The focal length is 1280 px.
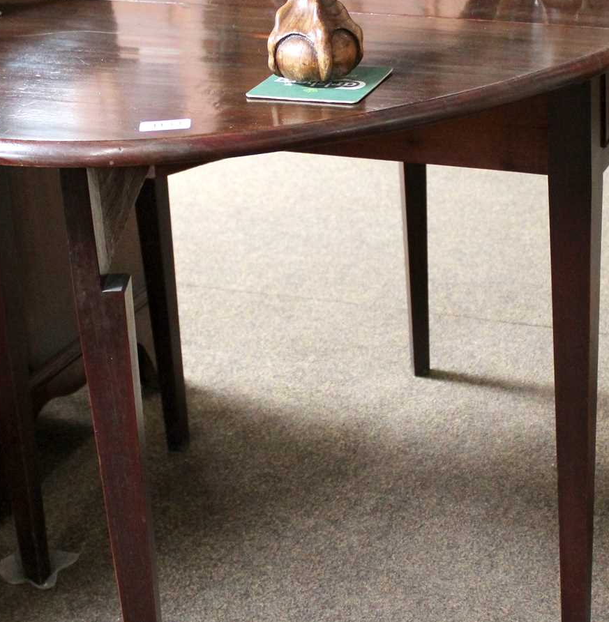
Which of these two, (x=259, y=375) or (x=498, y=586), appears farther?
(x=259, y=375)

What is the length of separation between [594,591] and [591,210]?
1.86 feet

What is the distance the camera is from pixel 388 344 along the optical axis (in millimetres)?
2102

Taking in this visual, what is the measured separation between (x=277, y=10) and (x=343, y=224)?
1433 mm

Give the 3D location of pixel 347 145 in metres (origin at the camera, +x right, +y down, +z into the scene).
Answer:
(0.04, -0.16, 1.25)

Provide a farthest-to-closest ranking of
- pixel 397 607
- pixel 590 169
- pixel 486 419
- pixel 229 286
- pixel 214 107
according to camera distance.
pixel 229 286 → pixel 486 419 → pixel 397 607 → pixel 590 169 → pixel 214 107

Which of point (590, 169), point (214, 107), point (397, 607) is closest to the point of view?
point (214, 107)

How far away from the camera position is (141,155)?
2.83 ft

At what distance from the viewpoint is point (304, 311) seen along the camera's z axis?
223 centimetres

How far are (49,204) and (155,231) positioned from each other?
5.7 inches

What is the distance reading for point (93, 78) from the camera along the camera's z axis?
100 cm

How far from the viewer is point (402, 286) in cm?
231

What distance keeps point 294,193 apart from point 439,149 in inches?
60.3

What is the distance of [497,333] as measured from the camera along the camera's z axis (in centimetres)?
212

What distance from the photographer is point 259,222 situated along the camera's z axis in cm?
262

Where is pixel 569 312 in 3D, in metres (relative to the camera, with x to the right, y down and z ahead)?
(0.25, 0.00, 1.19)

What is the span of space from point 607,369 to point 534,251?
0.48 metres

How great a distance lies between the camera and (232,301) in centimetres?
229

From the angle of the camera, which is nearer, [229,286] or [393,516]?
[393,516]

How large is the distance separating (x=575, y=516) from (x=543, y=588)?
0.92ft

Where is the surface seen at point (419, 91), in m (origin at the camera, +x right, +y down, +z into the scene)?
(0.08, -0.16, 0.93)

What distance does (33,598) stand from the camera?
1.54 meters
